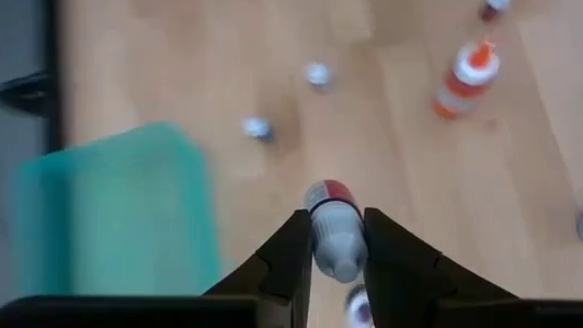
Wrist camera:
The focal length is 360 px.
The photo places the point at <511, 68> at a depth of 13.6 inches.
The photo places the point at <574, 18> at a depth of 13.4 inches.
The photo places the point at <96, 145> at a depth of 14.3 inches.
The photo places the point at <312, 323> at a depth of 13.5 inches.
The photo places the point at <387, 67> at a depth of 14.7 inches.
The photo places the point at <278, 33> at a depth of 16.1 inches.
